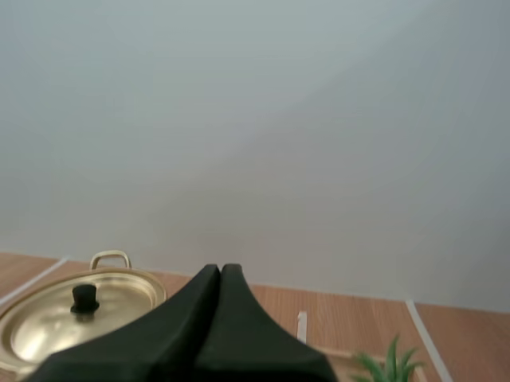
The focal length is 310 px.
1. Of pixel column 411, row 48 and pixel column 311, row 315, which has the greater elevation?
pixel column 411, row 48
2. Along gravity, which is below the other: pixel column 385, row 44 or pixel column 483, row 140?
pixel column 483, row 140
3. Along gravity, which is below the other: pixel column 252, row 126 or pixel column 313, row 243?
pixel column 313, row 243
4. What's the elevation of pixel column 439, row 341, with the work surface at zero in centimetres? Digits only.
0.0
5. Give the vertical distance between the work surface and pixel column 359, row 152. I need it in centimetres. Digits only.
23.0
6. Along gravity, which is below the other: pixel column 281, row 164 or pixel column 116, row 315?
pixel column 116, row 315
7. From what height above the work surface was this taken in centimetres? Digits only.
30.1
